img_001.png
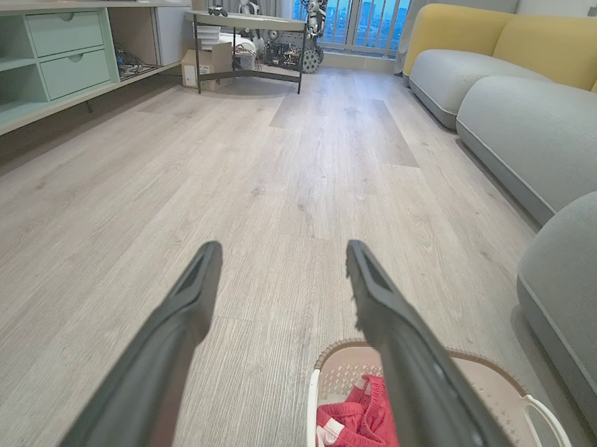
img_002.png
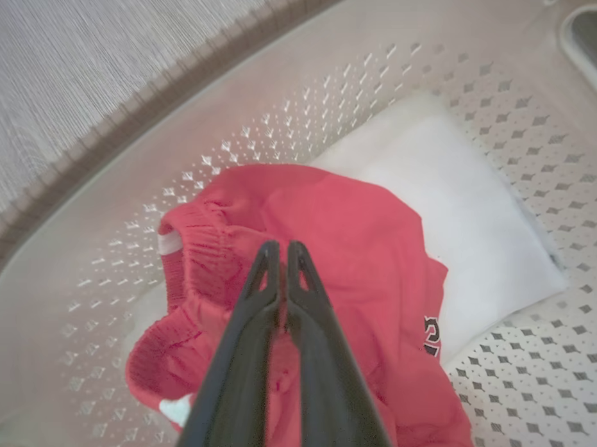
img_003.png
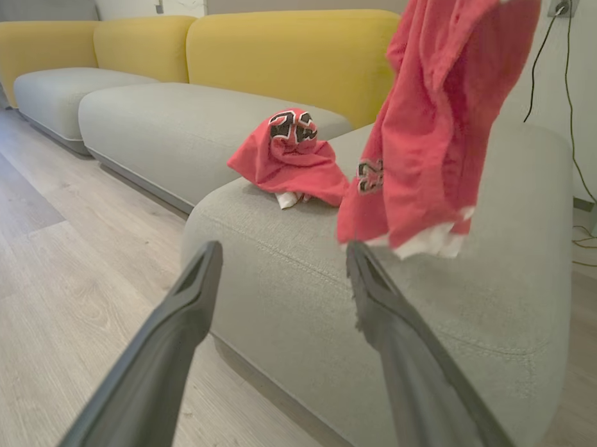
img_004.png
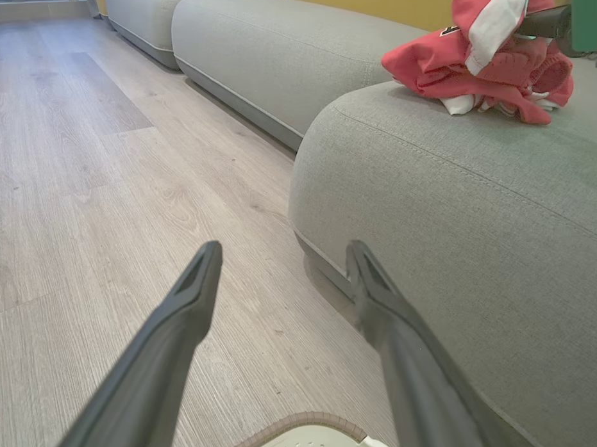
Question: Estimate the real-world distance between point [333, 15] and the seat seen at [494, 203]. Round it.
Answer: 3 feet

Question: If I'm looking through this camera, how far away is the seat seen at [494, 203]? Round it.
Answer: 1 foot

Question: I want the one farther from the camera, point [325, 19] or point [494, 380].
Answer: Point [325, 19]

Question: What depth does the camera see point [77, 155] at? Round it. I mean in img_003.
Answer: 5 feet

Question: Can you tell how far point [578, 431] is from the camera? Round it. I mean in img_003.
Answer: 2 feet

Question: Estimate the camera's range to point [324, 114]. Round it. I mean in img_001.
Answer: 6 feet

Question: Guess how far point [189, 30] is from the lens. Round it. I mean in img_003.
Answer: 5 feet

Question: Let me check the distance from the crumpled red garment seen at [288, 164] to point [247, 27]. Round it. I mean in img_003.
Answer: 4 feet

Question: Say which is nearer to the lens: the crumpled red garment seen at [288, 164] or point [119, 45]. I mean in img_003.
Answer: The crumpled red garment seen at [288, 164]

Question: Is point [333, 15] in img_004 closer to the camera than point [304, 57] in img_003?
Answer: Yes

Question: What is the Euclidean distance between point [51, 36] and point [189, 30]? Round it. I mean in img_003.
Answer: 4 feet

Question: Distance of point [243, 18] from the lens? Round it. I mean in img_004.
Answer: 3 feet

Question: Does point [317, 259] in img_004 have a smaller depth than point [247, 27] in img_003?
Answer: Yes

